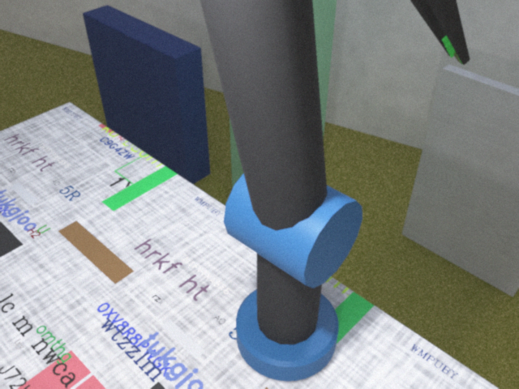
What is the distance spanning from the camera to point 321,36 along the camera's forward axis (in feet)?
5.406

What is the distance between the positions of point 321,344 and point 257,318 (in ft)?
0.243

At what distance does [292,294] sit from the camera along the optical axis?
50.5cm

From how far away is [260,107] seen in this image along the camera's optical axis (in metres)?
0.341

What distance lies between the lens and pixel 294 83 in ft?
1.089

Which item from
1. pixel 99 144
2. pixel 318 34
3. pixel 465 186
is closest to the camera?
pixel 99 144

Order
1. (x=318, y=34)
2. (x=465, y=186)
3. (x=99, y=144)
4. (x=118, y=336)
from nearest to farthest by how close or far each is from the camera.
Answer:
(x=118, y=336)
(x=99, y=144)
(x=318, y=34)
(x=465, y=186)

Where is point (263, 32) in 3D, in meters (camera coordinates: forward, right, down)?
(0.298, 0.002, -0.091)

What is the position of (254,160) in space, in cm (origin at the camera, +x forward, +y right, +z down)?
(38.6, -0.4, -2.5)

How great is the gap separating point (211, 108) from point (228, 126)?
0.633 feet

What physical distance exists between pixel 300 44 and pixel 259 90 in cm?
3.7

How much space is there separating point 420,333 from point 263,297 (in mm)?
1330

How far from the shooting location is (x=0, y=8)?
11.092 feet

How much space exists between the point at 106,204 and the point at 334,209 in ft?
1.465

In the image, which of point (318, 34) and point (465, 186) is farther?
point (465, 186)

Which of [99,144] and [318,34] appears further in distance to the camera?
[318,34]

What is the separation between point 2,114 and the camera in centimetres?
270.2

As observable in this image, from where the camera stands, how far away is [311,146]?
382mm

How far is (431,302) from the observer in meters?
1.802

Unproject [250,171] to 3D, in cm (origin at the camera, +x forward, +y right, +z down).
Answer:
(40.1, -0.6, -1.7)

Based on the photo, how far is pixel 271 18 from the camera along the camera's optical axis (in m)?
0.293

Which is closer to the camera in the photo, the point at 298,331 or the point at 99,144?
the point at 298,331

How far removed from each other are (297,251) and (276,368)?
0.173 m
